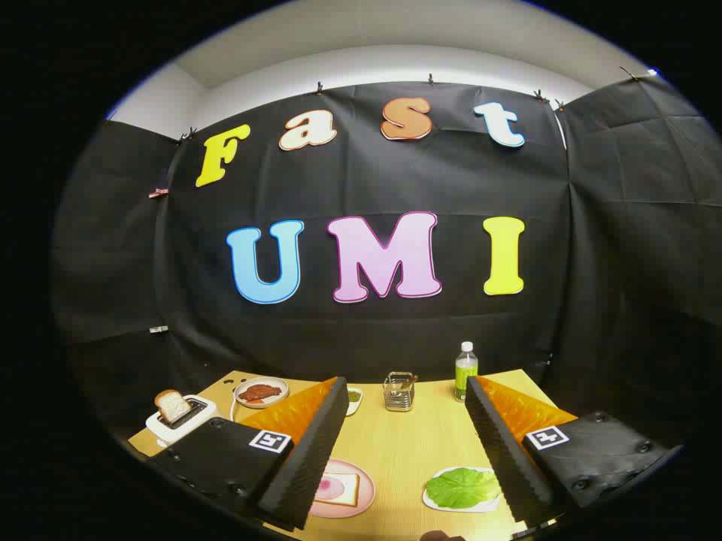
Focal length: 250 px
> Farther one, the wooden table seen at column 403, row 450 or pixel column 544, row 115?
Pixel column 544, row 115
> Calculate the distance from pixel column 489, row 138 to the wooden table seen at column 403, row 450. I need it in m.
1.169 metres
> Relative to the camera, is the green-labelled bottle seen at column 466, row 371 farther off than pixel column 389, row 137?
Nope
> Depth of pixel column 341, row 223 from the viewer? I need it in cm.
81.6 centimetres
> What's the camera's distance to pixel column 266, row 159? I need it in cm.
85.6 centimetres
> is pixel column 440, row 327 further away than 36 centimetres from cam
Yep
